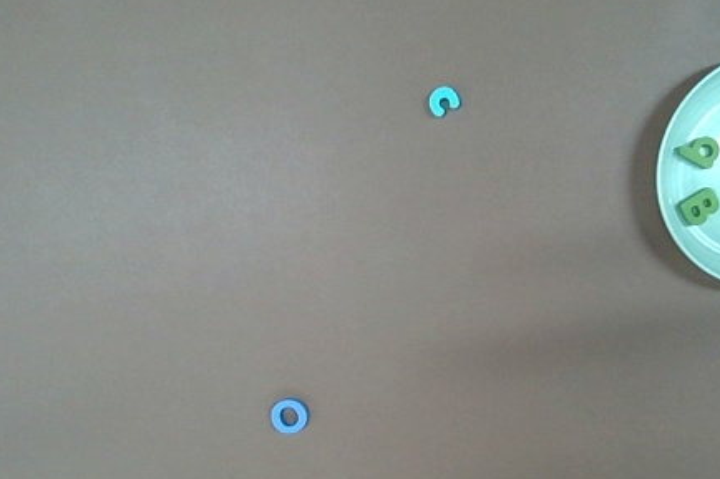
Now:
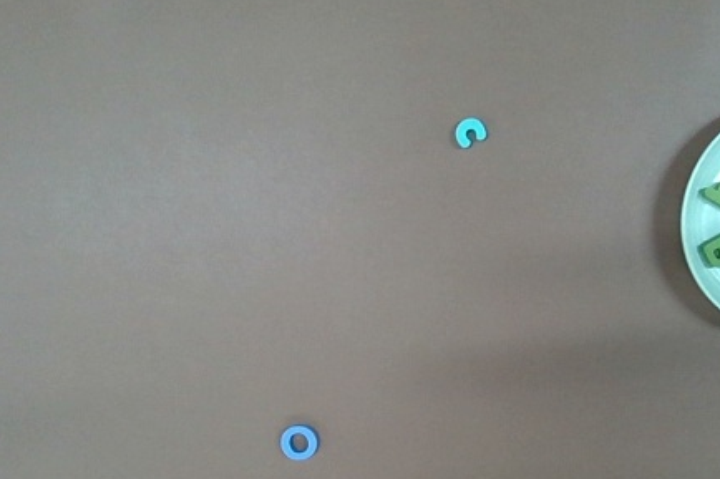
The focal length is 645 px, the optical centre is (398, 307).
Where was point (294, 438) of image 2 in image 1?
[284, 412]
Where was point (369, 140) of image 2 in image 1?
[343, 113]
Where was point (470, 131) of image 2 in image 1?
[443, 100]
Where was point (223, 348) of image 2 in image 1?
[209, 327]
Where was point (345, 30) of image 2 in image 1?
[315, 4]
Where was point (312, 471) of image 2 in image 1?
[303, 444]
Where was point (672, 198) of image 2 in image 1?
[648, 158]
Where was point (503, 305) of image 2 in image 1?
[484, 272]
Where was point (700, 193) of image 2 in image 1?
[675, 151]
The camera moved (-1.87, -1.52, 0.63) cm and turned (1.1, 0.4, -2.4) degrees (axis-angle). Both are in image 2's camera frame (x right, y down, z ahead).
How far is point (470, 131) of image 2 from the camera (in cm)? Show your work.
Match in image 1: (443, 100)
Lens distortion: small
With the camera's turn undone = (443, 100) rotated by (-1.1, -0.4, 2.4) degrees = (447, 116)
Shift in x = 447 - 470 = -23 px
Pixels from centre = 447 - 398 = 49 px
Depth = (focal length × move right - pixels from centre × move ahead) / shift = (645 × (-1.87) - 49 × 0.63) / (-23) = (-1206.15 - 30.87) / (-23) = -1237.02 / (-23) = 53.8 cm
